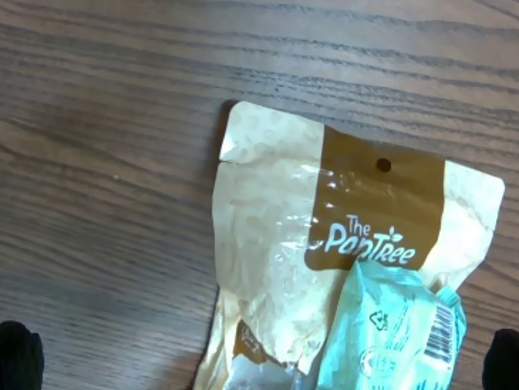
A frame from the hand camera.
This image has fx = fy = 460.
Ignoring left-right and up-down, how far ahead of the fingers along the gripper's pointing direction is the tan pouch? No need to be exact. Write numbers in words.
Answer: eleven centimetres
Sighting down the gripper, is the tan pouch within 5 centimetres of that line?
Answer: yes
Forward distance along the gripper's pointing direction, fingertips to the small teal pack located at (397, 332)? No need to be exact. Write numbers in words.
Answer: eight centimetres
